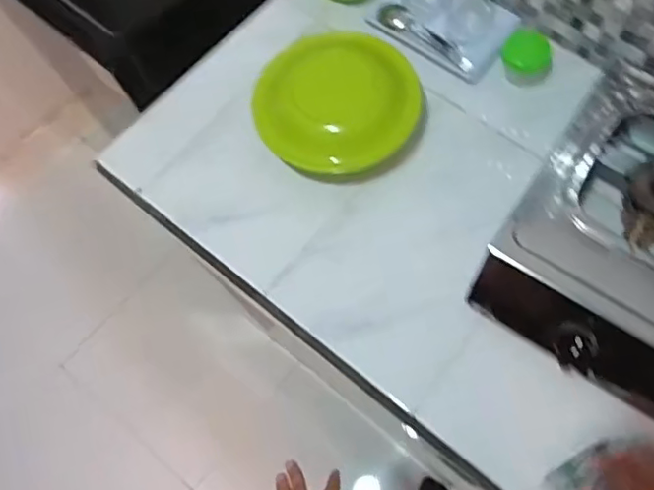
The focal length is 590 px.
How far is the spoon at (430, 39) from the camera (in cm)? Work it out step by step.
Edges: (379, 7), (468, 70)
Actual span parallel to the image plane ≈ 17.3 cm
Span in the image = sqrt((468 - 379)^2 + (70 - 7)^2) = 109 px
Depth = focal length * actual span / span in the image = 590 * 17.3 / 109 = 93.6 cm
